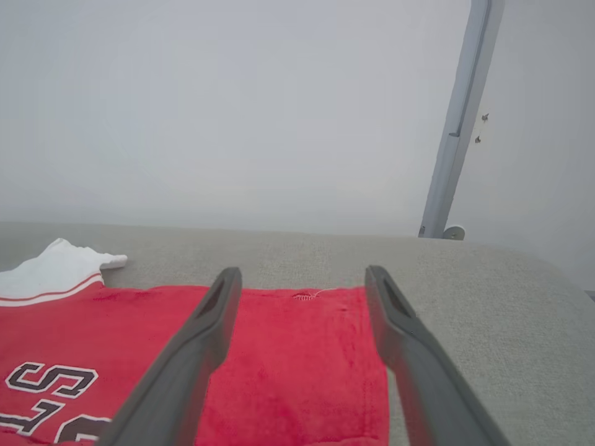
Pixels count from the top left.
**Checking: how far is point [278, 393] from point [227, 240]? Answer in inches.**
Around 9.2 inches.

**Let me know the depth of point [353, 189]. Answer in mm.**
618 millimetres from the camera.

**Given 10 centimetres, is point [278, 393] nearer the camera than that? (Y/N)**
N

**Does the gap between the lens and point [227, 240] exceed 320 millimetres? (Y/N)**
Y

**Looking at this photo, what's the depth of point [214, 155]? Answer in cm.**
Depth: 59.6 centimetres.

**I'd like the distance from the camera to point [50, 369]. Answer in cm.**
About 24.6 centimetres.

